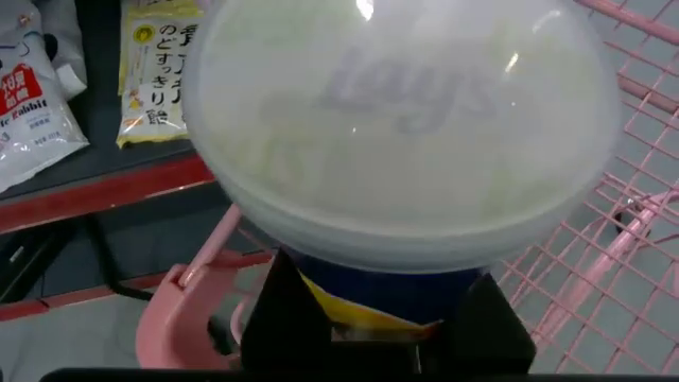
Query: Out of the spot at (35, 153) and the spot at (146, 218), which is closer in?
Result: The spot at (35, 153)
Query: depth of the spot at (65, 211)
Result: Approximately 444 mm
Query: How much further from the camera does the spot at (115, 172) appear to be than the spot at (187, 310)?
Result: Approximately 289 mm
